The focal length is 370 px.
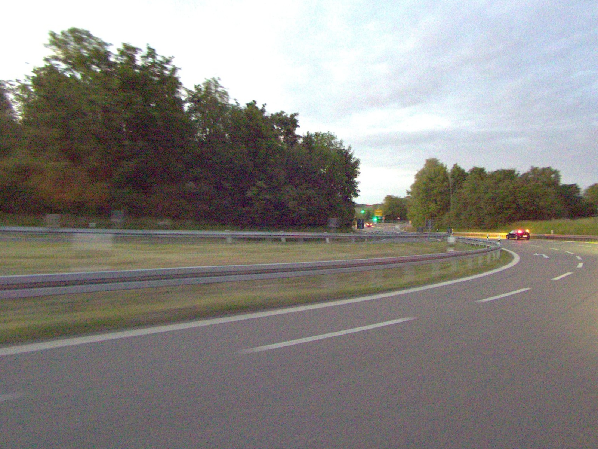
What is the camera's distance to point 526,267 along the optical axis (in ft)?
56.2

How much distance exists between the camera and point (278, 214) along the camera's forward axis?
113ft

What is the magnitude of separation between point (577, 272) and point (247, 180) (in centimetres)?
2410

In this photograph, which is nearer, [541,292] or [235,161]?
[541,292]

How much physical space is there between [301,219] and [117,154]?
57.8 ft

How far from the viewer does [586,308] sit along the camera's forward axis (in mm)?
7795

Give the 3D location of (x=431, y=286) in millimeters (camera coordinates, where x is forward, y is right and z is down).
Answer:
(10725, 3768, 1706)

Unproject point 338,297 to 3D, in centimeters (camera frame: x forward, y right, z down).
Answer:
(850, 90, 161)

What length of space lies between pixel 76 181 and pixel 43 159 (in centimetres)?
337

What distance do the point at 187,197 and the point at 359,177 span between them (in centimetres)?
2766

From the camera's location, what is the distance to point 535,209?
70.9 metres

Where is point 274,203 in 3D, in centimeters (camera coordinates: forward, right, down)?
(3362, -233, -181)

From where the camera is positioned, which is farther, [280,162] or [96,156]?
[280,162]

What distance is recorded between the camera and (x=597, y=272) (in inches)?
574

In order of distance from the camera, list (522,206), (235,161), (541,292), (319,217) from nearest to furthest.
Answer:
1. (541,292)
2. (235,161)
3. (319,217)
4. (522,206)

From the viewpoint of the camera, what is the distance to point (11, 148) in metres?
29.6

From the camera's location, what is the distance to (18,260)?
8.91m

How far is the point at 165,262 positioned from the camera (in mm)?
10186

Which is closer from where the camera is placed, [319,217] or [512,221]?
[319,217]

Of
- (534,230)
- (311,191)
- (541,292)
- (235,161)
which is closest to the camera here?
(541,292)

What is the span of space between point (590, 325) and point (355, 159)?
45666 mm

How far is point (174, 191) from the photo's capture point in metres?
29.4

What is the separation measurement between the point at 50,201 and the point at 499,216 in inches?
2902
